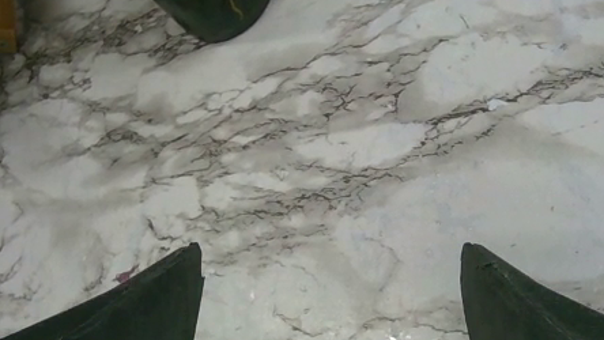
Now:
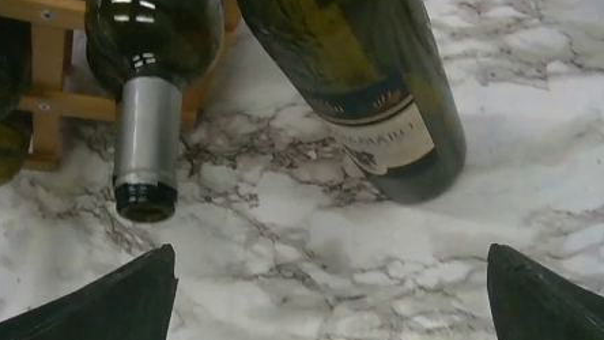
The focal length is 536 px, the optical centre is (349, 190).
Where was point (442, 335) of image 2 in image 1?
[257, 146]
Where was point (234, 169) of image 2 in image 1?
[69, 62]
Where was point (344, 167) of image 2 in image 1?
[167, 30]
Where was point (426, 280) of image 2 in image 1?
[241, 103]
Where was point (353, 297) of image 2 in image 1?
[175, 138]
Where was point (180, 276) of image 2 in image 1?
[20, 171]
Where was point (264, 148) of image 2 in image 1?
[96, 37]
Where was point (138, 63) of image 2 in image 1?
out of view
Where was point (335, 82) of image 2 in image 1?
out of view
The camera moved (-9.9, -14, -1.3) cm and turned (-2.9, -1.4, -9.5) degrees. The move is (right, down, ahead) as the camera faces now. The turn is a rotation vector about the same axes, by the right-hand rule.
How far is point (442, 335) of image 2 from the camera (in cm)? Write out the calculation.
Match in image 1: (257, 146)
Lens distortion: small
With the camera's turn undone = (257, 146) rotated by (2.9, 1.4, 9.5) degrees = (281, 105)
Parallax in y = 105 - 335 = -230 px
Pixels from centre = 105 - 190 = -85 px
Depth = (focal length * move down - pixels from centre * move ahead) / parallax = (536 * (-14) - (-85) * (-1.3)) / (-230) = (-7504 - 110.5) / (-230) = -7614.5 / (-230) = 33.1 cm
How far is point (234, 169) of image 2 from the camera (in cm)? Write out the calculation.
Match in image 1: (69, 62)
Lens distortion: small
With the camera's turn undone = (69, 62) rotated by (2.9, 1.4, 9.5) degrees = (108, -9)
Parallax in y = -9 - 169 = -178 px
Pixels from centre = -9 - 190 = -199 px
Depth = (focal length * move down - pixels from centre * move ahead) / parallax = (536 * (-14) - (-199) * (-1.3)) / (-178) = (-7504 - 258.7) / (-178) = -7762.7 / (-178) = 43.6 cm
